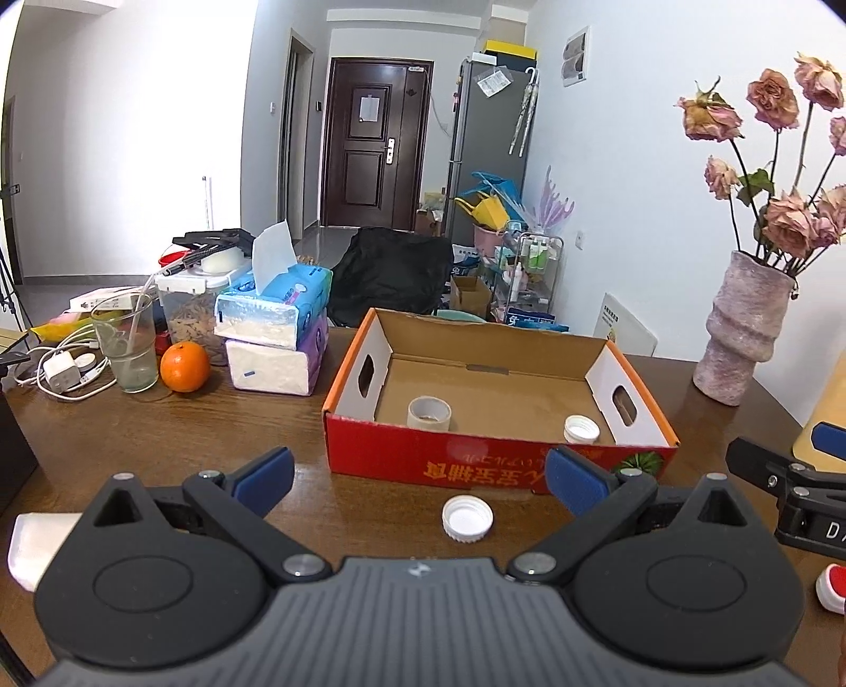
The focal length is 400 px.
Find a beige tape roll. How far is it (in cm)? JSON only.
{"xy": [429, 412], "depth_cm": 42.5}
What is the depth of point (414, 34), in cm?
336.6
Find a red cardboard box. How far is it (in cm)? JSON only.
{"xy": [492, 465], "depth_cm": 32.4}
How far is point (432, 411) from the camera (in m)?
0.424
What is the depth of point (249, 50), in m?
1.814
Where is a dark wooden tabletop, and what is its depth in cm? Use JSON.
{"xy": [158, 438], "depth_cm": 34.4}
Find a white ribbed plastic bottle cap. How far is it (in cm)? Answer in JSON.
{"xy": [468, 518], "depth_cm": 30.1}
